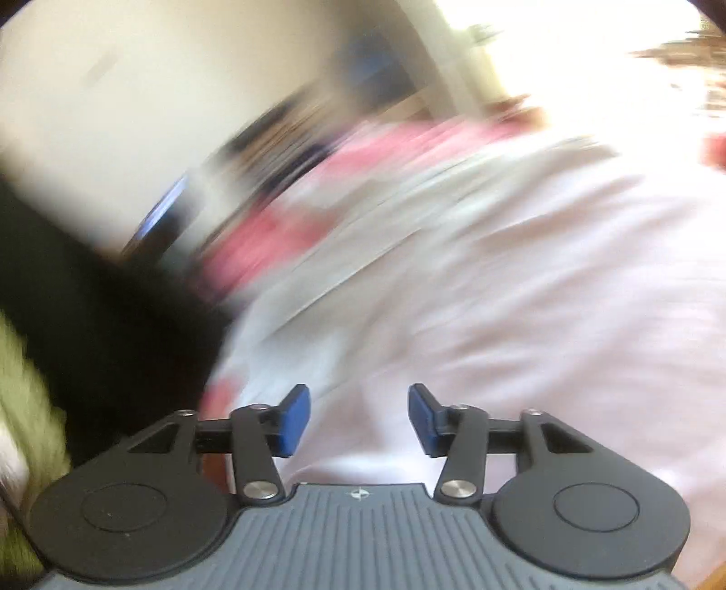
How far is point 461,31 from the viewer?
1.26 m

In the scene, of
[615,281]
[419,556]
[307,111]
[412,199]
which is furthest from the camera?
[307,111]

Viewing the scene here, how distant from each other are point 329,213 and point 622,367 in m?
0.43

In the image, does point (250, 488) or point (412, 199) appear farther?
point (412, 199)

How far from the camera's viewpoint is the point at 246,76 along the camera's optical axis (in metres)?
1.23

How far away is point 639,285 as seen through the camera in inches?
7.66

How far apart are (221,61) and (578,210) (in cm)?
158.4

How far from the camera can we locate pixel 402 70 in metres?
1.36

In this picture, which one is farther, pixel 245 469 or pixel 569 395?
pixel 569 395

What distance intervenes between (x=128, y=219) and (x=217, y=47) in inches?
34.96

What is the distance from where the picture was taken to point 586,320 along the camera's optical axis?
0.21 meters

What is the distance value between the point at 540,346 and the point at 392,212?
9.49 inches

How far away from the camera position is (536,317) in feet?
0.79

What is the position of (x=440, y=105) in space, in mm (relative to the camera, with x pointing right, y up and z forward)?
(390, 996, 1408)

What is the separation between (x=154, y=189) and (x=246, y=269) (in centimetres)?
109.1

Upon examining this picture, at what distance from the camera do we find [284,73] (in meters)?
1.30

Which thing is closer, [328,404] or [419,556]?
[419,556]

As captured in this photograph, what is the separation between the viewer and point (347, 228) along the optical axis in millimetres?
441

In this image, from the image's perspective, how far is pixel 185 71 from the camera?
1075 millimetres

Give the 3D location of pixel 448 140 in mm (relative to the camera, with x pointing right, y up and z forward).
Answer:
(145, 277, 498)

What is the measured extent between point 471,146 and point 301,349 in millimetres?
375

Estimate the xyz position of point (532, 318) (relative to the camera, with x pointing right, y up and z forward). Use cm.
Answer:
(13.5, -0.7, 24.2)

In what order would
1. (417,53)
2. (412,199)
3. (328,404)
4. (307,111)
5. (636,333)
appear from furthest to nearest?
(417,53), (307,111), (412,199), (328,404), (636,333)
